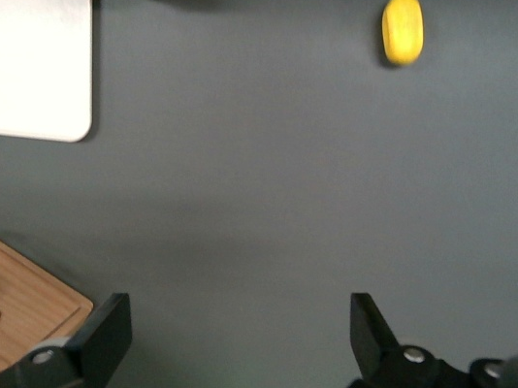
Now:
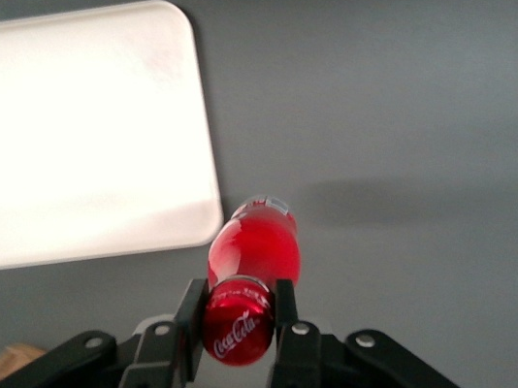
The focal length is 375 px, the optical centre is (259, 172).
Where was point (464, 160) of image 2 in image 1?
[277, 123]
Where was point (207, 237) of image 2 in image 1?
[76, 137]
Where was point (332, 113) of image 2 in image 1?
[183, 62]
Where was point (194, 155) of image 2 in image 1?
[79, 71]
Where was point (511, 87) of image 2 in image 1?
[321, 74]
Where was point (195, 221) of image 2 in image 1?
[70, 122]
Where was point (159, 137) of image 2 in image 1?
[56, 52]
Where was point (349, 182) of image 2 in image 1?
[188, 119]
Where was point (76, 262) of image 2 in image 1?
out of view
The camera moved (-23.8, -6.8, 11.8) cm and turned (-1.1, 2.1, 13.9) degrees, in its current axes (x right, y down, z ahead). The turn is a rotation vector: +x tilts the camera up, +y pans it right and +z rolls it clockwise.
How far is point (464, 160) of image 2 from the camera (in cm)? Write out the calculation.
In image 1: (277, 123)
Lens distortion: small
With the camera's turn undone = (277, 123) rotated by (1.1, -2.1, -13.9) degrees = (250, 115)
Disparity in x = 250 - 464 = -214 px
Pixels from centre = 250 - 259 = -9 px
Depth = (focal length × move right - pixels from centre × move ahead) / disparity = (375 × (-23.8) - (-9) × 11.8) / (-214) = (-8925 - (-106.2)) / (-214) = -8818.8 / (-214) = 41.2 cm
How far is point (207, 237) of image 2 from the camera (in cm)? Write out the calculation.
In image 1: (76, 137)
Lens distortion: small
With the camera's turn undone = (76, 137) rotated by (1.1, -2.1, -13.9) degrees = (55, 177)
Disparity in x = 55 - 207 = -152 px
Pixels from centre = 55 - 259 = -204 px
Depth = (focal length × move right - pixels from centre × move ahead) / disparity = (375 × (-23.8) - (-204) × 11.8) / (-152) = (-8925 - (-2407.2)) / (-152) = -6517.8 / (-152) = 42.9 cm
